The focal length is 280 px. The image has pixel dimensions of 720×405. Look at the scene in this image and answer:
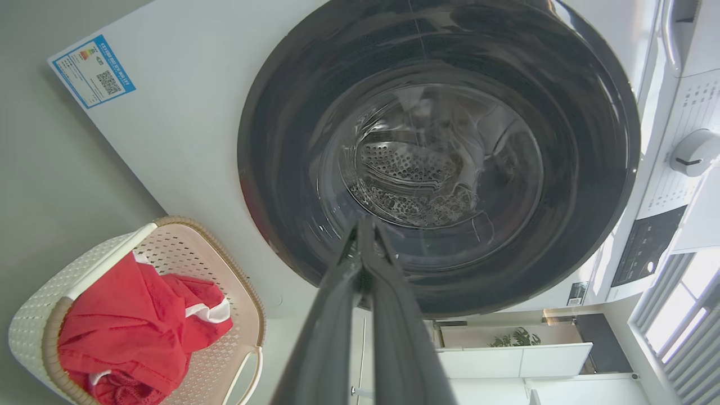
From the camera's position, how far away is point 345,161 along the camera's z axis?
44.6cm

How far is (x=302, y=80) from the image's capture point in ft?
1.11

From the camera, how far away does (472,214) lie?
45.3 centimetres

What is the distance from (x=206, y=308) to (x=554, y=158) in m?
0.57

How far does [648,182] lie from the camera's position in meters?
0.36

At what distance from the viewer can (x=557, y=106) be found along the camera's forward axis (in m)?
0.30

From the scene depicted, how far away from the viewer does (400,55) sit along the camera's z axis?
310 millimetres

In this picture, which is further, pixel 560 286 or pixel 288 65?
pixel 560 286

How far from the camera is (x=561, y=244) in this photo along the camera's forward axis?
1.276 ft

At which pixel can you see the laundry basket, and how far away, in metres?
(185, 253), 0.460 metres

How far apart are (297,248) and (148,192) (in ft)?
1.01

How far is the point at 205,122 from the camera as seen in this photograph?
0.42 m

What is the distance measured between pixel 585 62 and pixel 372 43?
8.61 inches

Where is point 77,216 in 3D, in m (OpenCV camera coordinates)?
(-0.417, 0.002, 0.386)

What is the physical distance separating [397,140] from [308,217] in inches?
7.47

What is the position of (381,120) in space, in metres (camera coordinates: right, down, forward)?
(0.030, -0.140, 0.403)

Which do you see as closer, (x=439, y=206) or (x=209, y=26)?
(x=209, y=26)
